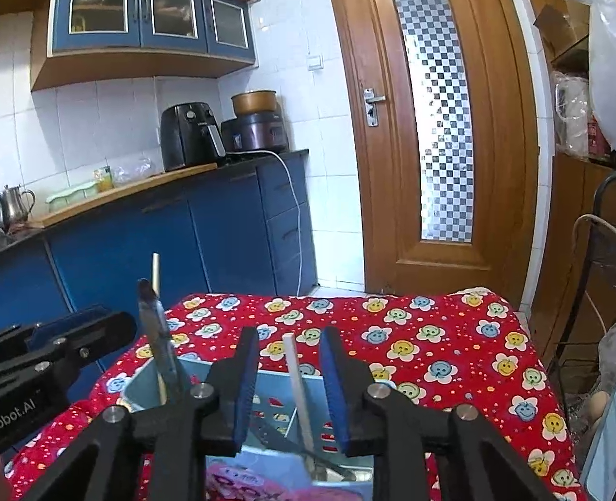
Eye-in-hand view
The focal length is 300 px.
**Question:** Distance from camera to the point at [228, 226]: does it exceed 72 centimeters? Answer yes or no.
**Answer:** Yes

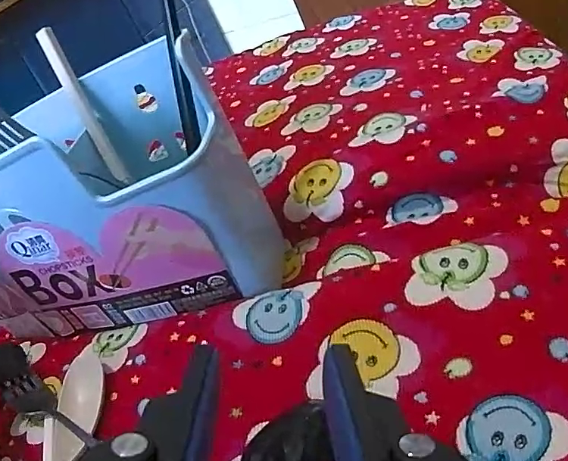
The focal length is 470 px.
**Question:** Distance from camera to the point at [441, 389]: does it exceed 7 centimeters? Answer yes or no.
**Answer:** Yes

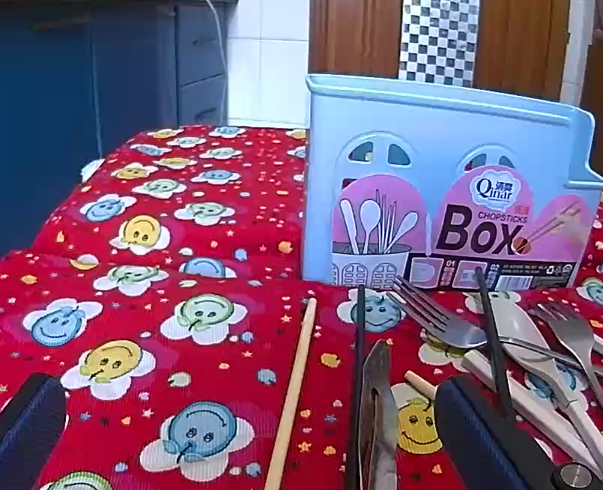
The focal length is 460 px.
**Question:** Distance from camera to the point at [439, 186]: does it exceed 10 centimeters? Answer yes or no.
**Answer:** Yes

